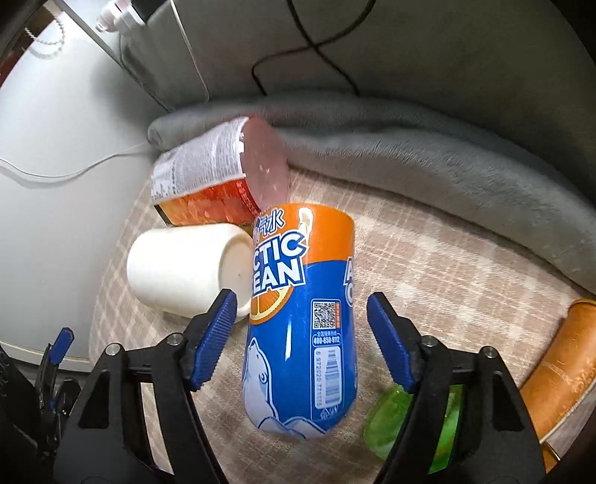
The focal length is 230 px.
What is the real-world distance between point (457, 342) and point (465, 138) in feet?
0.433

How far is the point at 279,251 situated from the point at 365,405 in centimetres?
12.1

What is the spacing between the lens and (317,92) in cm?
15.9

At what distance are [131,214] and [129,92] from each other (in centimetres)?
22.9

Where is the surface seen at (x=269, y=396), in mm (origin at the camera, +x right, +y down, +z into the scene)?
(-13, 69, 80)

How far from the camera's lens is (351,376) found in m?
0.090

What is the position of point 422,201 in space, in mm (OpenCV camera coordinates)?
(88, -24, 146)

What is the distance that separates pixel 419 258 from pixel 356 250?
46 mm

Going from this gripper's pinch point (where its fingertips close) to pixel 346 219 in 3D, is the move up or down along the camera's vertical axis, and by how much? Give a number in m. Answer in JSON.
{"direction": "up", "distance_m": 0.045}

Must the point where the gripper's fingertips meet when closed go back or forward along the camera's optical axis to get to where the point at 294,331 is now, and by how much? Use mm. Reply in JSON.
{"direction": "back", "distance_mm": 39}

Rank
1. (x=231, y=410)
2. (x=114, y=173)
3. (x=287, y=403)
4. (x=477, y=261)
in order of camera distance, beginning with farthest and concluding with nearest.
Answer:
(x=114, y=173) → (x=231, y=410) → (x=477, y=261) → (x=287, y=403)

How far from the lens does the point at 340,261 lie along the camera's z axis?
106 millimetres

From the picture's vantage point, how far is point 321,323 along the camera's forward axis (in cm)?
9.2

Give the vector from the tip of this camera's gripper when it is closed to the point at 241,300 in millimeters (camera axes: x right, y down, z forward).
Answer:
(-38, 5, 9)

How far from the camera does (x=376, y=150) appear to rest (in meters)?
0.138

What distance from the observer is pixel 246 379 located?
91 millimetres

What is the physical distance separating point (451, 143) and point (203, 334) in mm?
165

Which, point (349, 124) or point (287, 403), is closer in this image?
point (287, 403)

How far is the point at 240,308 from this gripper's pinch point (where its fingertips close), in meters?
0.041

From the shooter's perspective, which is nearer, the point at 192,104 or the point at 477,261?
the point at 477,261

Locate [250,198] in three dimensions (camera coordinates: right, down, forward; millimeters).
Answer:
(-28, -21, 131)

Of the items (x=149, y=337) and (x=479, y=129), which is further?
(x=149, y=337)

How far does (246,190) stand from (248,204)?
10 millimetres

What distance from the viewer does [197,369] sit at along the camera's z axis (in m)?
0.062

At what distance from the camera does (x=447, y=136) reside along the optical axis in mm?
113

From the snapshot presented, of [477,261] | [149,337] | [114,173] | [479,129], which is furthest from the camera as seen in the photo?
[114,173]

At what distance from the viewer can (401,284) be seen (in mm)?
141
